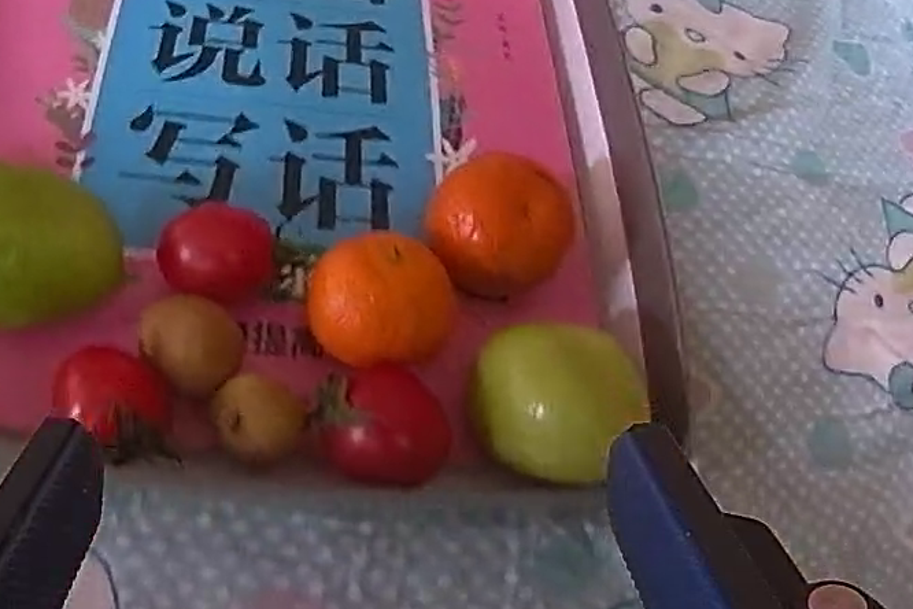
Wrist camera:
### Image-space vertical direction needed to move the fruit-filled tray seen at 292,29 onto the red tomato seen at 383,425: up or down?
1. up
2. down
2. down

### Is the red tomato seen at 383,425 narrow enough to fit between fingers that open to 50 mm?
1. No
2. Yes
2. Yes

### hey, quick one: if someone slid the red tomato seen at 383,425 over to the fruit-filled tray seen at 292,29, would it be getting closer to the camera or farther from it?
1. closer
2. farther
2. farther

